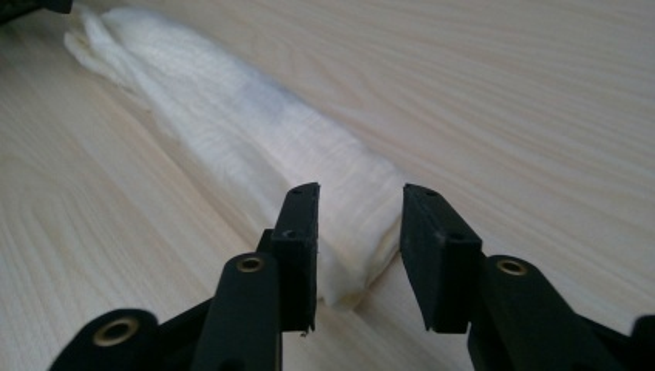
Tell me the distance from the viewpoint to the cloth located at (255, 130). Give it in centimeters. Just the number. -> 18.2
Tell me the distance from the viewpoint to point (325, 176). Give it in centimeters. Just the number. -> 15.9
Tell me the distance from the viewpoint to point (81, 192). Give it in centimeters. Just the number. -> 18.6
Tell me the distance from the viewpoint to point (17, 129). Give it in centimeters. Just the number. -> 22.3
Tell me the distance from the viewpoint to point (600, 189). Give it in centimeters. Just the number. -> 15.8
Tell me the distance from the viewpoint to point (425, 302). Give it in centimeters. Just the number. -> 8.1
